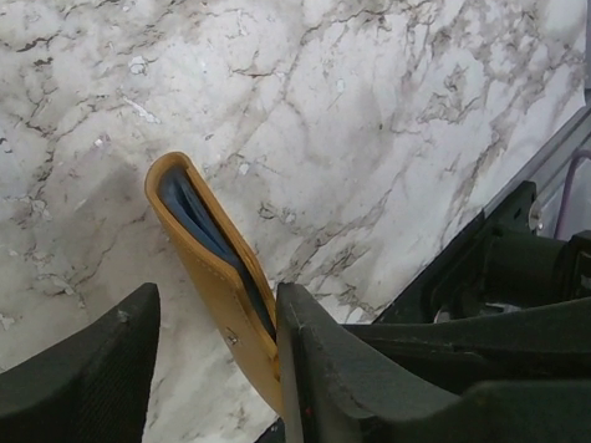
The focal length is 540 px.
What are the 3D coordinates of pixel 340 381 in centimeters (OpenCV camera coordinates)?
(0.6, 2.3, 8.0)

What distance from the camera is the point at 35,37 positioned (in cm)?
17.7

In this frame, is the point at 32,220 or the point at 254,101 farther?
the point at 254,101

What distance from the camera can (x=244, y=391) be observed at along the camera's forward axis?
0.291 meters

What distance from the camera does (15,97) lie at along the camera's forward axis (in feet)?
0.576

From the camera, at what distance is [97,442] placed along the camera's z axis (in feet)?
0.258

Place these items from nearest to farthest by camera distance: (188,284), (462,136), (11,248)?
(11,248)
(188,284)
(462,136)

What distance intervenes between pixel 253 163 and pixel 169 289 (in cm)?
7.3

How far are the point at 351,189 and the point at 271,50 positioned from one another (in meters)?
0.104

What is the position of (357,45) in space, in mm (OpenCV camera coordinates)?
(34, -99, 310)

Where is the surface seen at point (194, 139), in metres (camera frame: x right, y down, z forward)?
(-0.045, -0.036, 0.236)

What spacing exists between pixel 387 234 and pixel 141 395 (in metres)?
0.274

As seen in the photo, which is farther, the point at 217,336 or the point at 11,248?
the point at 217,336

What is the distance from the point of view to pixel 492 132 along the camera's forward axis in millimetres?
463

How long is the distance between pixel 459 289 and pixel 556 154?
0.224 meters

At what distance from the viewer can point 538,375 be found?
0.155 m

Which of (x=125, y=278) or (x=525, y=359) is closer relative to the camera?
(x=525, y=359)

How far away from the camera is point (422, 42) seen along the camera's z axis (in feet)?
1.180

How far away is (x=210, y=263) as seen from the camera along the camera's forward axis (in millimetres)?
166

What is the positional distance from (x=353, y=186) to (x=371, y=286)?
0.076 metres

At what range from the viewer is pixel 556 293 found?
432 mm

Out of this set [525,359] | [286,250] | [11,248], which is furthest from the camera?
[286,250]

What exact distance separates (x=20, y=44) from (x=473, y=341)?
17.4cm
